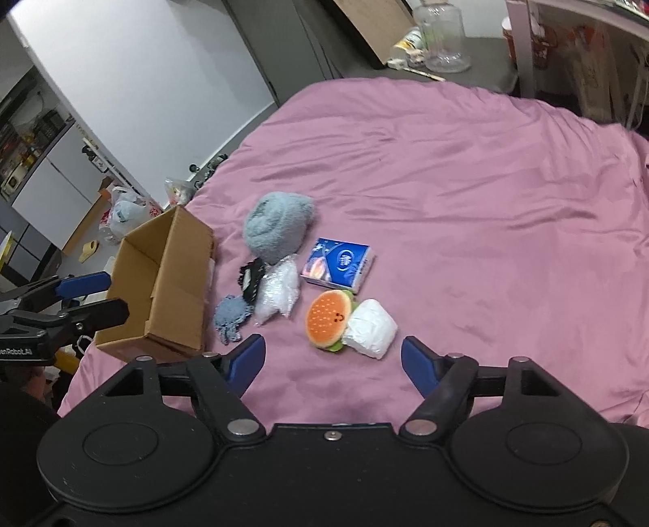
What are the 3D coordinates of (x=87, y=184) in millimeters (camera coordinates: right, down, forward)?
(-2029, -689, 1803)

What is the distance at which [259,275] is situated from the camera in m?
0.349

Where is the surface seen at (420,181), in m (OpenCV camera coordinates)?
(0.117, -0.117, 0.387)

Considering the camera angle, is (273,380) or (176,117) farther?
(176,117)

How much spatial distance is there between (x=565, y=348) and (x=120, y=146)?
1608mm

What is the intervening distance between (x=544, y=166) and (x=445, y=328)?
0.910 feet

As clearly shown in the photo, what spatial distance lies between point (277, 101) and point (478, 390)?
6.283 ft

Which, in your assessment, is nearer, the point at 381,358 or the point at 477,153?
the point at 381,358

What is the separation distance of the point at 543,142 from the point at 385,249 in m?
0.299

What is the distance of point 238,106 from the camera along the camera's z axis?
1.471 meters

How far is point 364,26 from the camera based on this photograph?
0.637m

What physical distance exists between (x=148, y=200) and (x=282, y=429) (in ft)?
5.325

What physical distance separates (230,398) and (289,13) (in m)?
1.529

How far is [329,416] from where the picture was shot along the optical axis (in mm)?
265

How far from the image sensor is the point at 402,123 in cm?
47.0

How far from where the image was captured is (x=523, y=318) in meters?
0.251

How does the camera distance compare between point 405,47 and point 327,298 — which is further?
point 405,47

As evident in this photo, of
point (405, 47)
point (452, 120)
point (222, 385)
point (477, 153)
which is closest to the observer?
point (222, 385)

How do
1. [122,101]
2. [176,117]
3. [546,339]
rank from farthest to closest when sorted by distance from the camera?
[176,117] > [122,101] > [546,339]

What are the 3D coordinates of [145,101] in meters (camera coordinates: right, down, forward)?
(-0.884, -0.780, 1.059)

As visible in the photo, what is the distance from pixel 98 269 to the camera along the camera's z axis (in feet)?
4.871

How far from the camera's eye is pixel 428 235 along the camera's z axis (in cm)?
33.3

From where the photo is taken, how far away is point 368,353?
26.8cm
